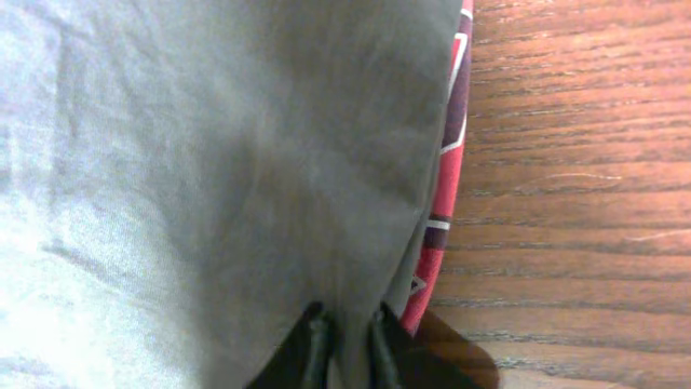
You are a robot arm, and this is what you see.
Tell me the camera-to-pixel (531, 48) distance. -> about 12.6 centimeters
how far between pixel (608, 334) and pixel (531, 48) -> about 10.4 centimeters
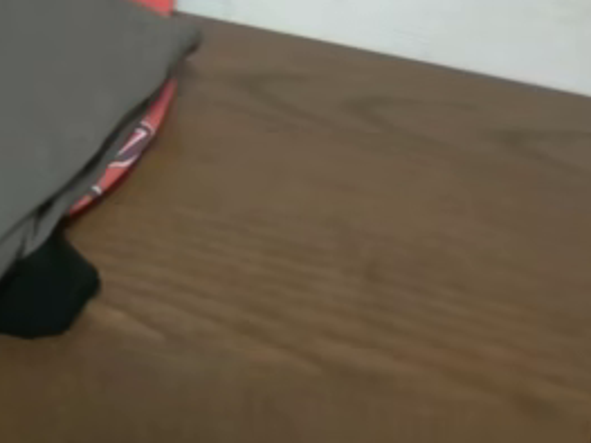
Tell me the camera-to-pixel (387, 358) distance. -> about 34.8 centimeters
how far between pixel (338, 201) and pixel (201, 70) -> about 16.4 centimeters
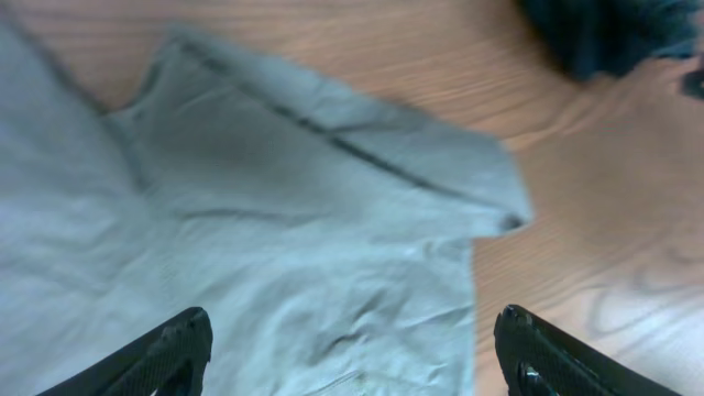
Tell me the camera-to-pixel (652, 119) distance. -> about 48.5 centimeters
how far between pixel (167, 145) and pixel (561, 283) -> about 40.9 centimeters
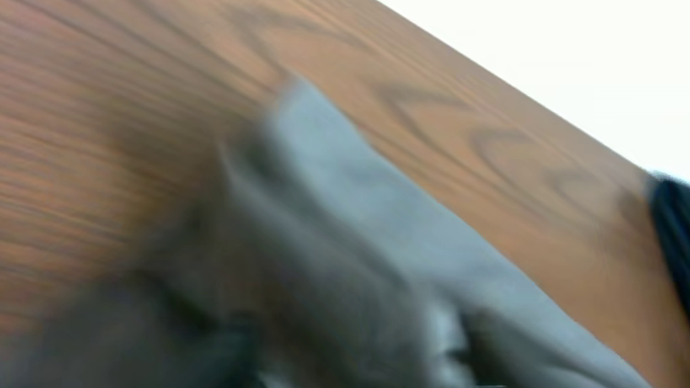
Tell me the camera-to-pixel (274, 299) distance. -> about 18.5 centimeters
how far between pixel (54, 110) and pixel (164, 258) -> about 7.8 centimeters
